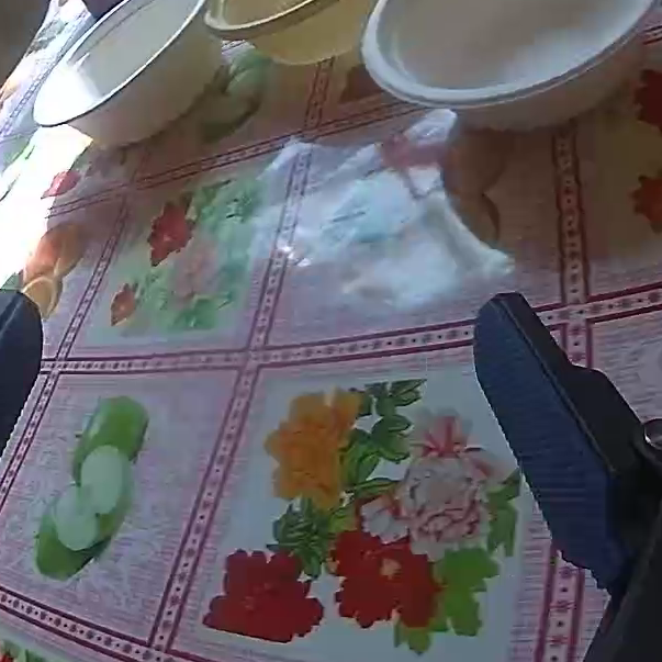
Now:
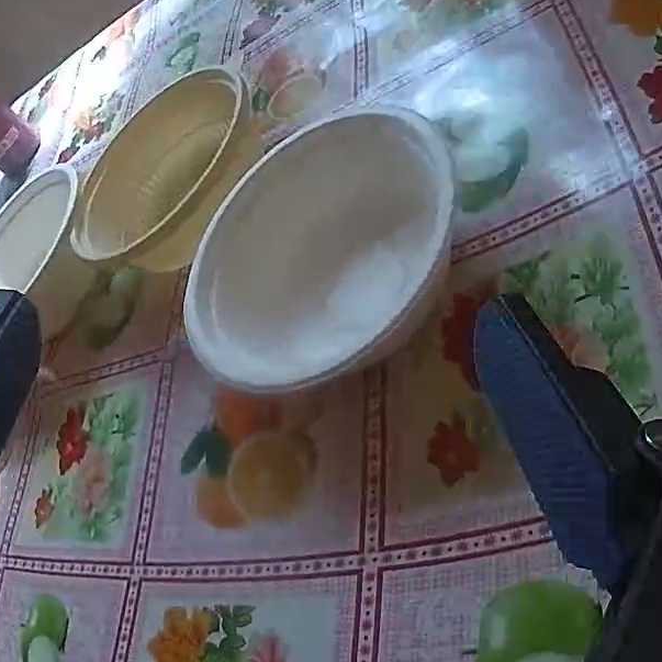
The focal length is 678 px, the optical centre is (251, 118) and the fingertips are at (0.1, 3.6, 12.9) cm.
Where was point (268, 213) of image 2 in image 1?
out of view
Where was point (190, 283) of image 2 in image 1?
[369, 34]
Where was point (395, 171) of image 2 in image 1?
out of view
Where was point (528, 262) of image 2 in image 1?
out of view
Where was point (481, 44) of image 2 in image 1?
out of view
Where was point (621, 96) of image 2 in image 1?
out of view
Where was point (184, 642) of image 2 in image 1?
[321, 433]
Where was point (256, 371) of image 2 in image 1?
[454, 97]
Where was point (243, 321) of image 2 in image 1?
[429, 65]
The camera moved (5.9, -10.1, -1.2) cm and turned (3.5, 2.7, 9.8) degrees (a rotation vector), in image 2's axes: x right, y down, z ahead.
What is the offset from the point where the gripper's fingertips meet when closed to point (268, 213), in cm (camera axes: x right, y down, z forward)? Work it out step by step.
Match in image 1: out of view, so can't triangulate
Estimated depth ≈ 31.5 cm
Right of the camera = (x - centre x) * depth / focal length = (268 - 251) * 31.5 / 678 = 0.8 cm
Down from the camera = (y - centre y) * depth / focal length = (213 - 118) * 31.5 / 678 = 4.4 cm
From the fingertips = (right, down, depth) - fingertips = (0.8, 4.4, 31.5) - (0.1, 3.6, 12.9) = (0.7, 0.8, 18.6) cm
Would closing now pinch that exact spot? no
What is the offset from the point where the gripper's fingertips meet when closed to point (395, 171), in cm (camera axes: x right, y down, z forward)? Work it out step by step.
Match in image 1: out of view, so can't triangulate
Estimated depth ≈ 27.9 cm
Right of the camera = (x - centre x) * depth / focal length = (395 - 251) * 27.9 / 678 = 5.9 cm
Down from the camera = (y - centre y) * depth / focal length = (171 - 118) * 27.9 / 678 = 2.2 cm
From the fingertips = (right, down, depth) - fingertips = (5.9, 2.2, 27.9) - (0.1, 3.6, 12.9) = (5.8, -1.4, 15.0) cm
Would closing now pinch that exact spot? no
